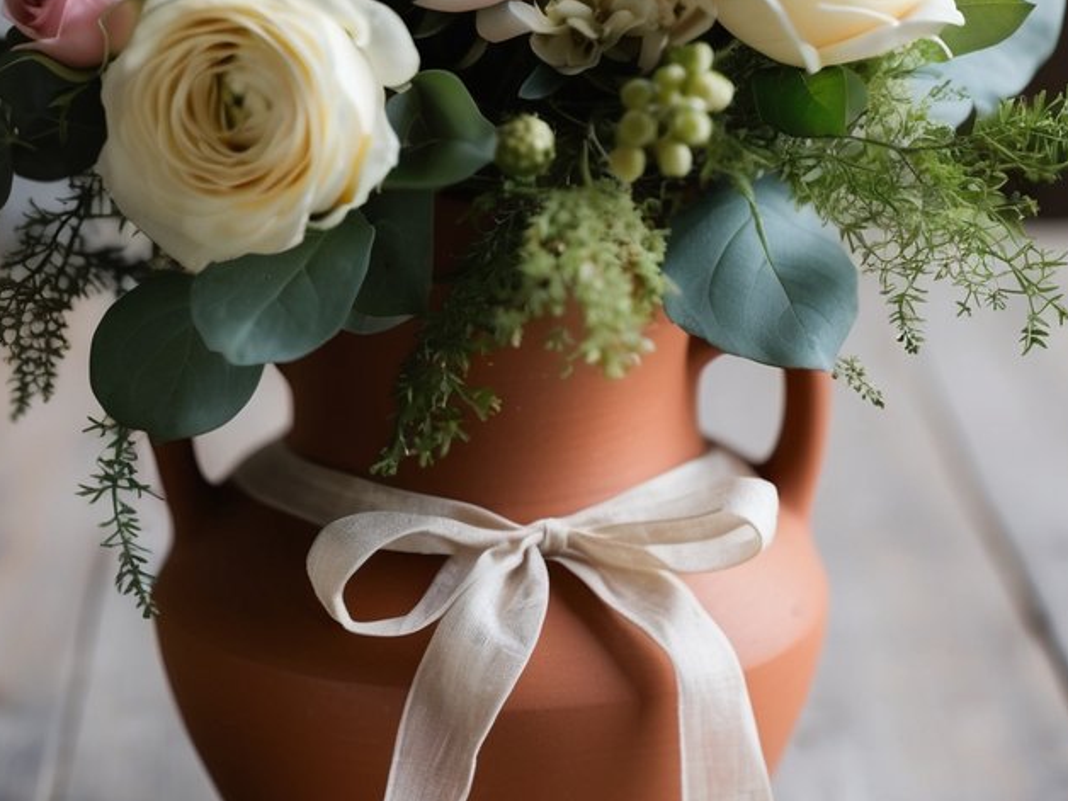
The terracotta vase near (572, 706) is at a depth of 78.8 cm.
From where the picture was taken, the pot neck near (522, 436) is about 81.2 cm away.
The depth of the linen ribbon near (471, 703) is 77.9 cm.
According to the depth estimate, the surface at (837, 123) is 76.5 cm from the camera.
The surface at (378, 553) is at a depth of 81.3 cm.
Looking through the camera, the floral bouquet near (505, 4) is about 75.4 cm away.
